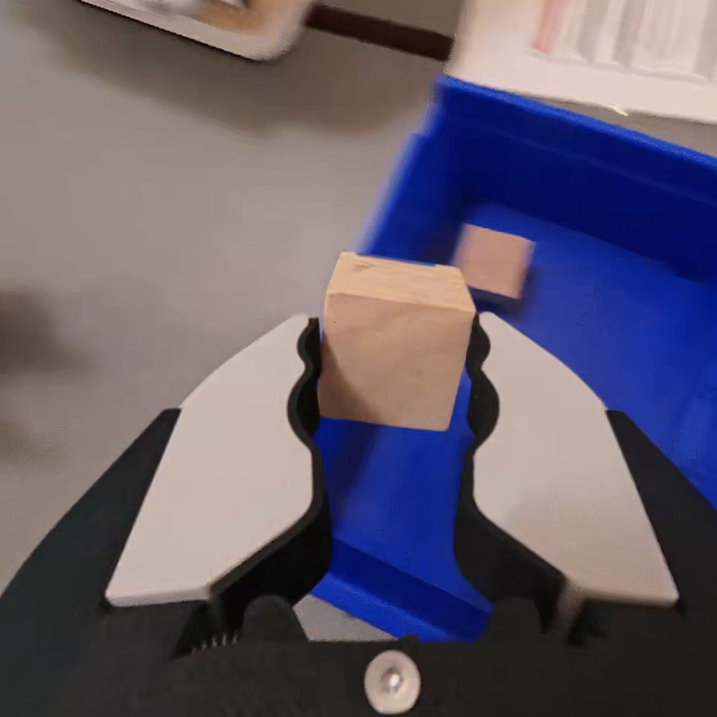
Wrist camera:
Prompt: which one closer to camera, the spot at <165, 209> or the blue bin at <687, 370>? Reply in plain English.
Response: Comparing the spot at <165, 209> with the blue bin at <687, 370>, the nearer to the camera is the blue bin at <687, 370>.

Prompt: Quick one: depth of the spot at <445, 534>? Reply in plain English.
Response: In this image, the depth of the spot at <445, 534> is roughly 322 millimeters.

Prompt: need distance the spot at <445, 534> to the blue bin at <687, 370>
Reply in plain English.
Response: distance from the spot at <445, 534> to the blue bin at <687, 370> is roughly 186 millimeters

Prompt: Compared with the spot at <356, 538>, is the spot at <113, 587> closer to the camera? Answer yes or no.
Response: yes

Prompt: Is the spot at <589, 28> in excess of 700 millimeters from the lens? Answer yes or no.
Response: no

